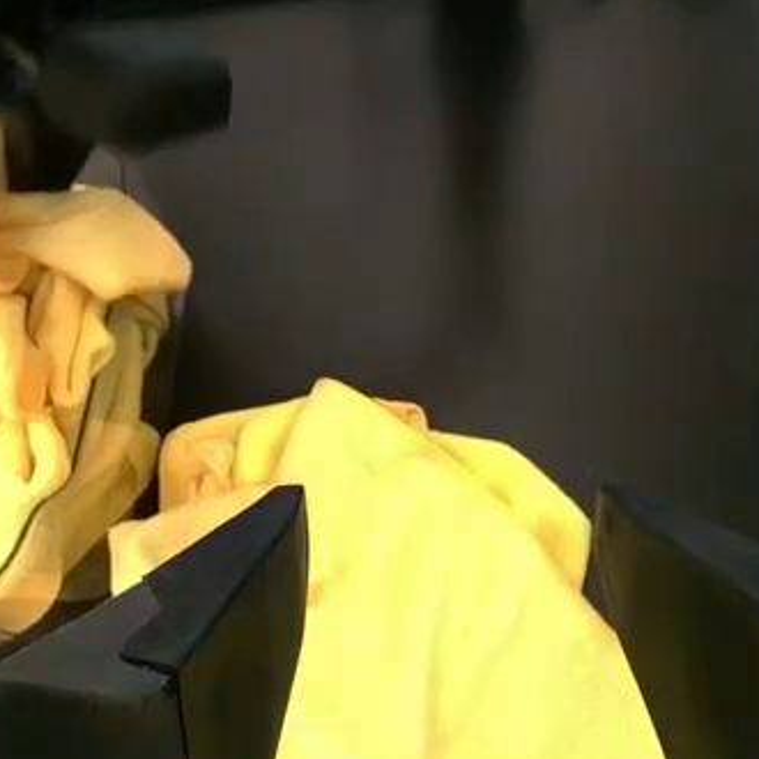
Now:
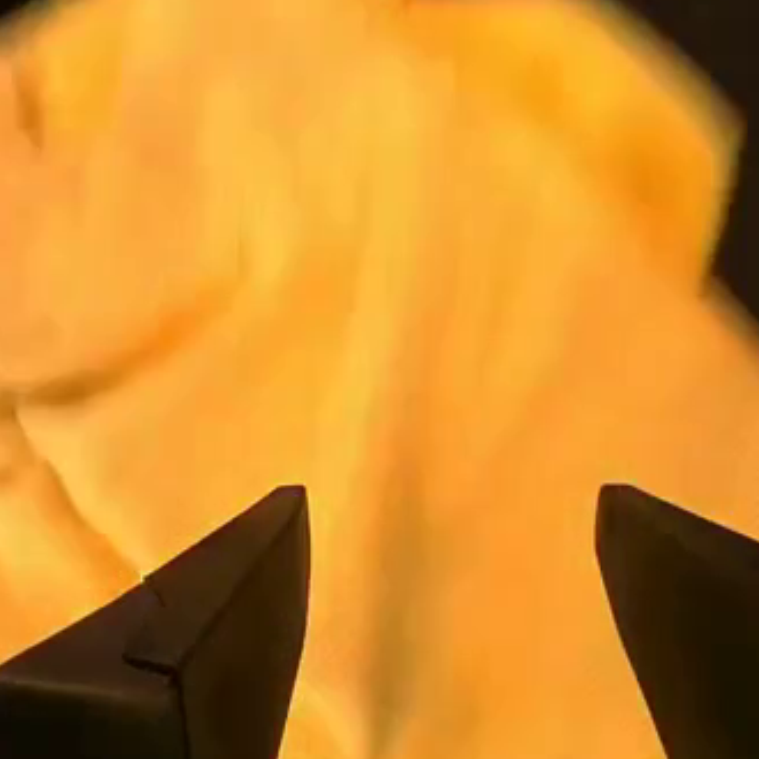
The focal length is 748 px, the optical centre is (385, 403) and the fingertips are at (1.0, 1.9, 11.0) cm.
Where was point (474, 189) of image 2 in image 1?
[468, 536]
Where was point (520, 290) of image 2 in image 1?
[491, 593]
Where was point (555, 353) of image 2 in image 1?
[507, 628]
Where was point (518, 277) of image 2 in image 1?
[490, 586]
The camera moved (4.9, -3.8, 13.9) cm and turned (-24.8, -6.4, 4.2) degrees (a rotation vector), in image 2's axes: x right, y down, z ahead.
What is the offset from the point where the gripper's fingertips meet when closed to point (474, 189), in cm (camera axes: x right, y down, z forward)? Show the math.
Same point in image 1: (468, 536)
Lens distortion: small
Without the rotation = (468, 536) rotated by (24.8, 6.4, -4.2) degrees = (555, 196)
Disparity in x = 555 - 474 = 81 px
Pixels from centre = 555 - 385 = 170 px
Depth = (focal length · move right - pixels from centre · move ahead) / disparity = (748 · 4.9 - 170 · 13.9) / 81 = (3665.2 - 2363) / 81 = 1302.2 / 81 = 16.1 cm
Right of the camera = (x - centre x) · depth / focal length = (474 - 385) · 16.1 / 748 = 1.9 cm
Down from the camera = (y - centre y) · depth / focal length = (189 - 403) · 16.1 / 748 = -4.6 cm
From the fingertips = (right, down, depth) - fingertips = (1.9, -4.6, 16.1) - (1.0, 1.9, 11.0) = (0.9, -6.5, 5.1) cm
Would closing now pinch that exact spot? no
